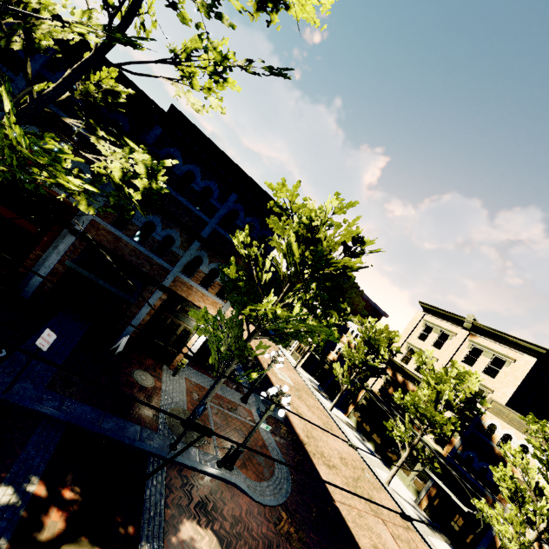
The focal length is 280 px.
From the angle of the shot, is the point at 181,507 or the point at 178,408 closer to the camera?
the point at 181,507

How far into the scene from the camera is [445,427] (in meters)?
18.7

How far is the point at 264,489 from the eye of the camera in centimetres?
1081

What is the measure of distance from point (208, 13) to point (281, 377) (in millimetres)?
26017

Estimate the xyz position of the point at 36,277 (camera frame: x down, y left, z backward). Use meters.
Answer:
(0.13, 9.51, -11.08)

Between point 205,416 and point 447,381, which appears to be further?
point 447,381

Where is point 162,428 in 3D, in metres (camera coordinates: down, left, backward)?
(5.47, 3.96, -9.84)

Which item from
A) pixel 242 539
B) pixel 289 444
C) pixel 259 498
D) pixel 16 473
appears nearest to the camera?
pixel 16 473

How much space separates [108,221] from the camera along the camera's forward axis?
11.6 m

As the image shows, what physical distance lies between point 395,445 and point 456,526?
6163 millimetres

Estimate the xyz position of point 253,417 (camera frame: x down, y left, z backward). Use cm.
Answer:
(788, 118, -1531)

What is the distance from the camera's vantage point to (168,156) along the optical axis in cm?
1192

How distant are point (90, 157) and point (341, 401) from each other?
1240 inches

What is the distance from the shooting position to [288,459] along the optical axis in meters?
14.2

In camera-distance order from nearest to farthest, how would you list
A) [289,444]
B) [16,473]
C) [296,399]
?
[16,473] < [289,444] < [296,399]

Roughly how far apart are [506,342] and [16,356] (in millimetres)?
30931

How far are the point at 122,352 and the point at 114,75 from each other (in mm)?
11040

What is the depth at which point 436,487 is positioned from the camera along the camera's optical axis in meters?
20.4

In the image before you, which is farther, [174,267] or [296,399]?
[296,399]

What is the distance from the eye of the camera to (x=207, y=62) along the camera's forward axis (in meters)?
8.90

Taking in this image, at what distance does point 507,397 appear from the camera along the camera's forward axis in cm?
2076

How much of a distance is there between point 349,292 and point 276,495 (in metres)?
8.67

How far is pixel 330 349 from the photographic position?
36931 millimetres
